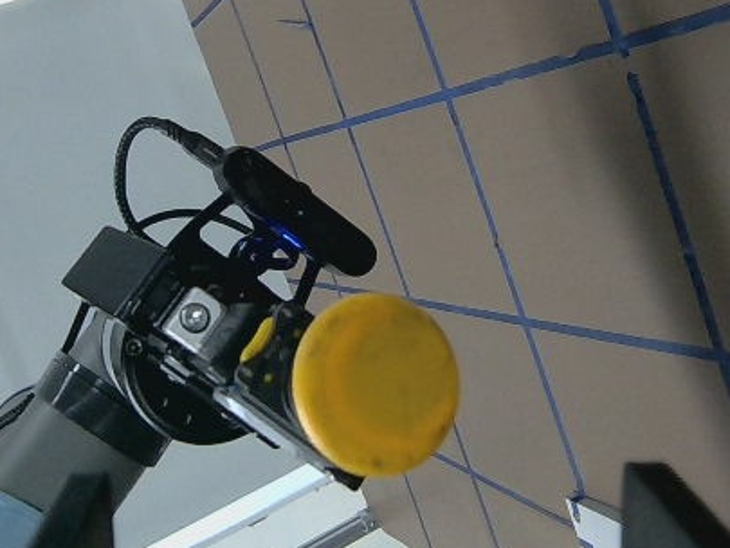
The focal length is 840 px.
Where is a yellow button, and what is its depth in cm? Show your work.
Position in the image: (375, 366)
Edge pixels: (375, 294), (375, 474)
Span in pixels = 474 - 294 = 180 px
Actual span ≈ 5.7 cm
Distance from the camera = focal length × actual span / span in pixels = 840 × 5.7 / 180 = 26.6 cm
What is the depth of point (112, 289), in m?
0.395
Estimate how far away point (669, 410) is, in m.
0.677
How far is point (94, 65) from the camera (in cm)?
159.7
